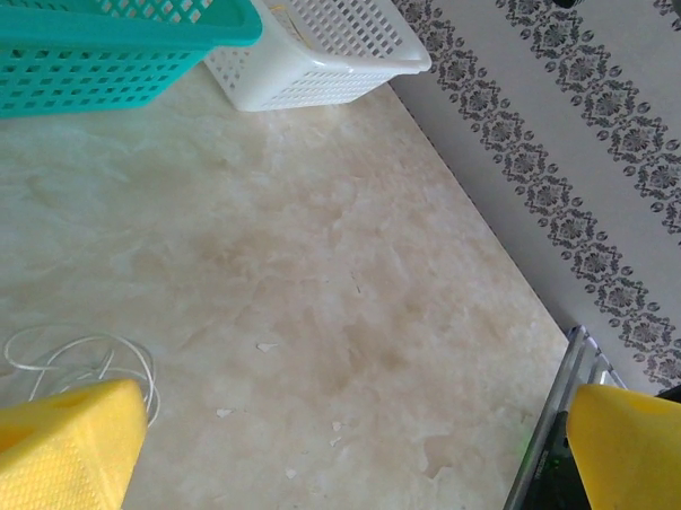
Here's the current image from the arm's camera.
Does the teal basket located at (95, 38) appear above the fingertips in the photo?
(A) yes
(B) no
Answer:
A
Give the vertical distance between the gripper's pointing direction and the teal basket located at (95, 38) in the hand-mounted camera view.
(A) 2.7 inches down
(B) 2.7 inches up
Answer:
B
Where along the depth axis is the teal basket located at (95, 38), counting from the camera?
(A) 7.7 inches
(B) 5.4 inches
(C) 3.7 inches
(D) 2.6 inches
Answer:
A
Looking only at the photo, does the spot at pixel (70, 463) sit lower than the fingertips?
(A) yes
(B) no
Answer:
A
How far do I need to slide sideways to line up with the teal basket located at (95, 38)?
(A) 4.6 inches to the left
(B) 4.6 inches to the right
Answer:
A
